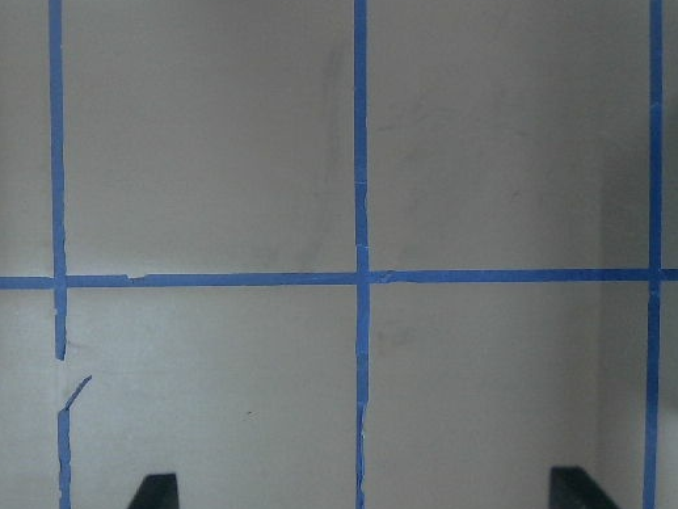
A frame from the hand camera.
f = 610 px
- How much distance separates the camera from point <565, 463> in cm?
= 51.0
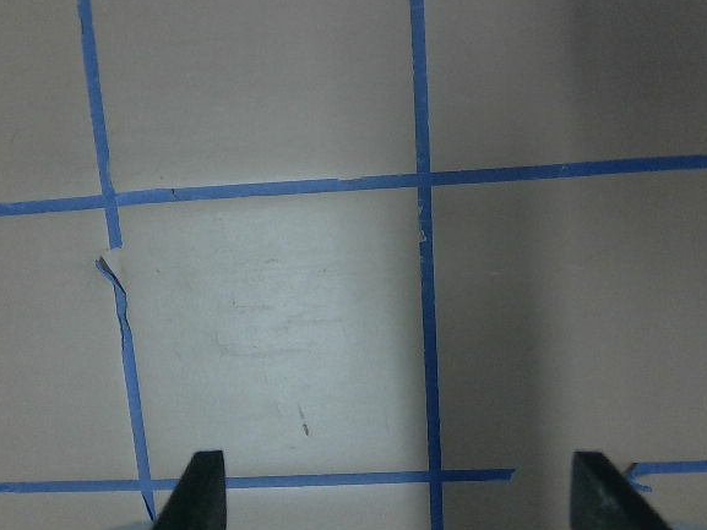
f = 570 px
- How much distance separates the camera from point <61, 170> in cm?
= 43.6
